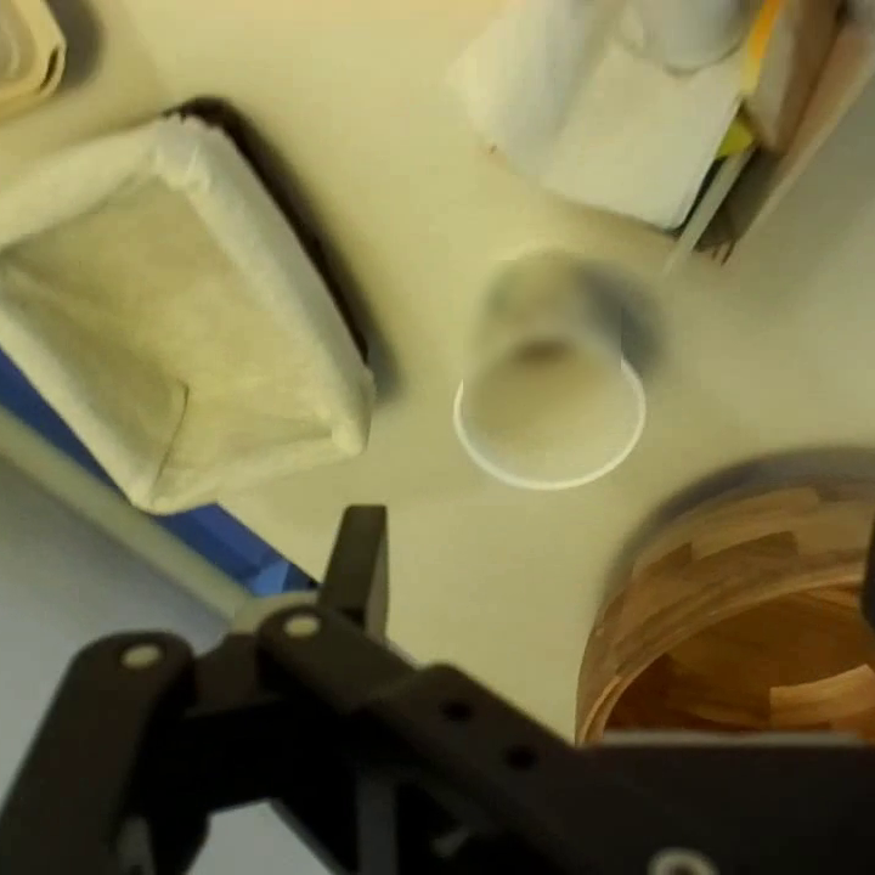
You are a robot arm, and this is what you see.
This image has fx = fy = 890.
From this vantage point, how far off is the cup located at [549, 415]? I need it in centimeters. 54.2 cm
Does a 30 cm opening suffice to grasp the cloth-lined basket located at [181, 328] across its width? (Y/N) Y
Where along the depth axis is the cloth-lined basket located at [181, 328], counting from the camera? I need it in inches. 19.9 in
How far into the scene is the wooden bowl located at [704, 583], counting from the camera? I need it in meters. 0.458 m
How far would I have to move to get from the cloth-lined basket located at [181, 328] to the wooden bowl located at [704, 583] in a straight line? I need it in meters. 0.318 m
